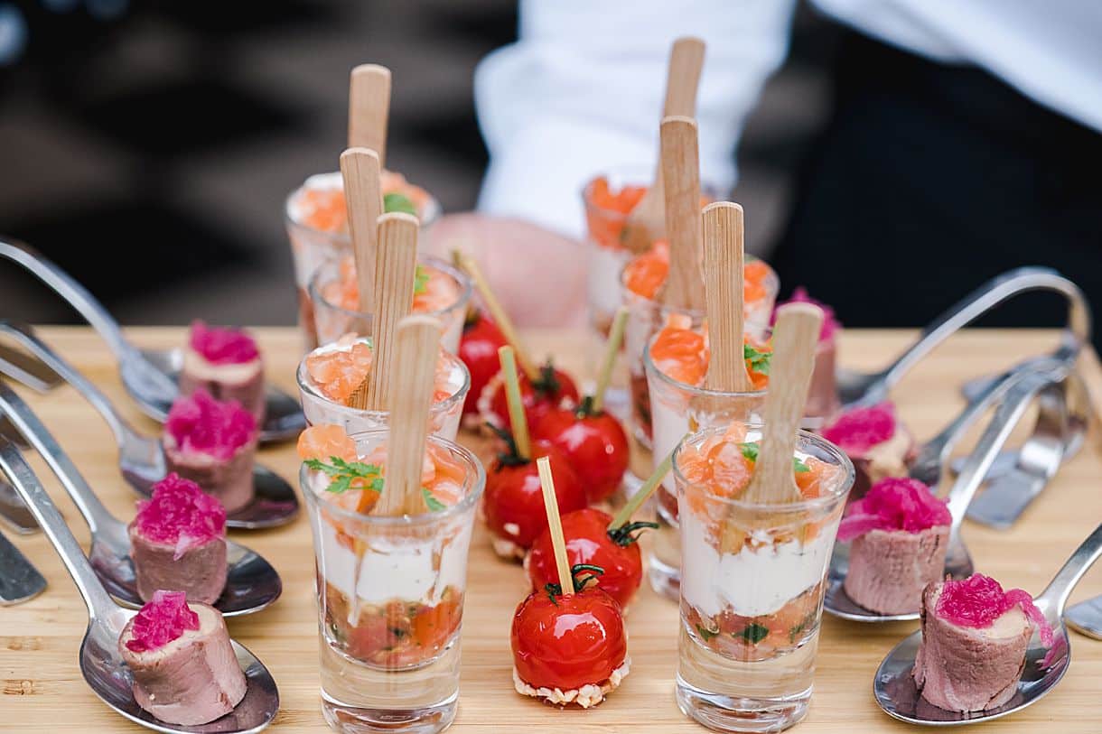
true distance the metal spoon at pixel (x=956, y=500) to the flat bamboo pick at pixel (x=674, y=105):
5.9 in.
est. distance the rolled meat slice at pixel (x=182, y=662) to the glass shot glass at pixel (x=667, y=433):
6.0 in.
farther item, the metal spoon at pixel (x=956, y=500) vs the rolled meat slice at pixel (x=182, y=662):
The metal spoon.
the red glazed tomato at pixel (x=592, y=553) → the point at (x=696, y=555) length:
1.9 in.
